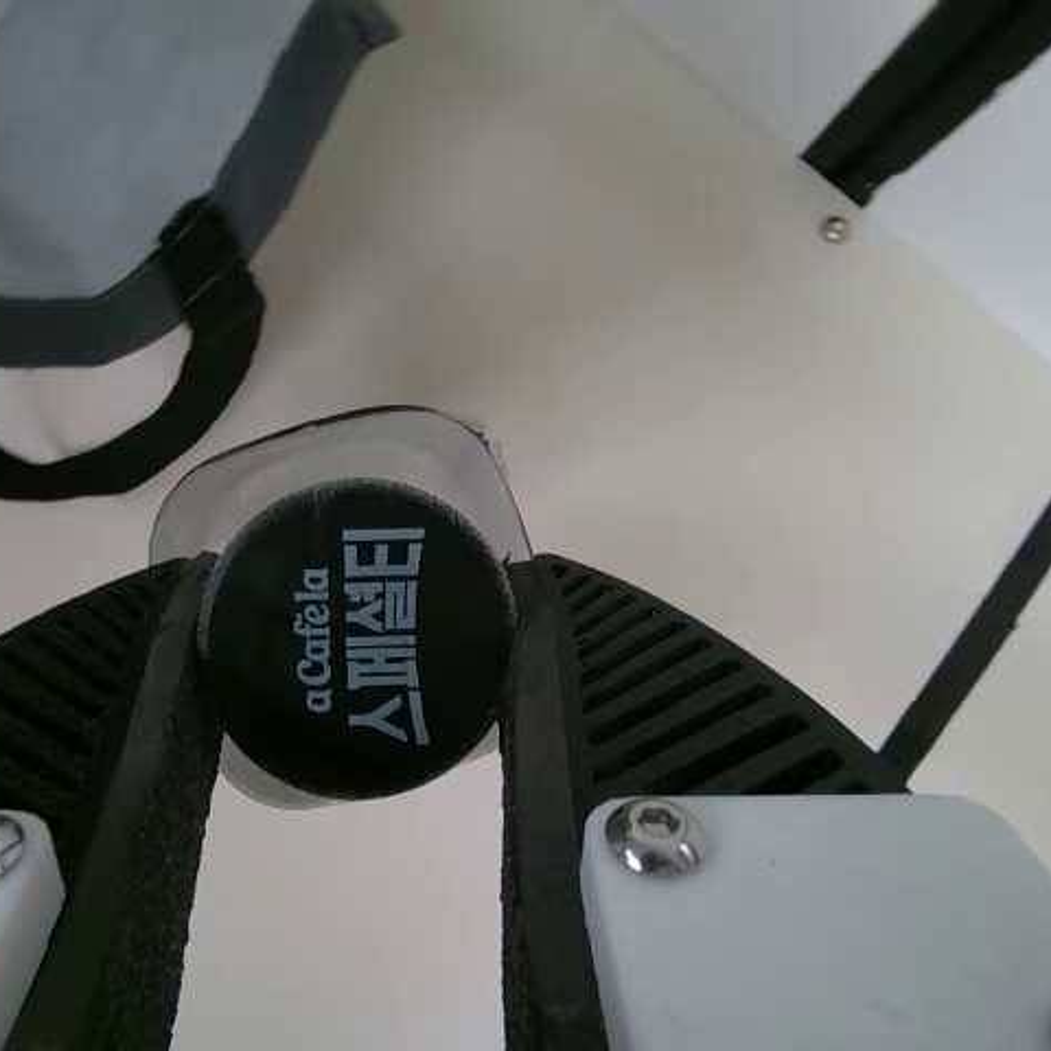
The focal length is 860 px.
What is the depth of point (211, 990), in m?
0.34
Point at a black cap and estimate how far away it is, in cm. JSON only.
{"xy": [360, 614], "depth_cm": 9.8}
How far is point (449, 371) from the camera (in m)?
0.39
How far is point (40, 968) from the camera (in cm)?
6.0
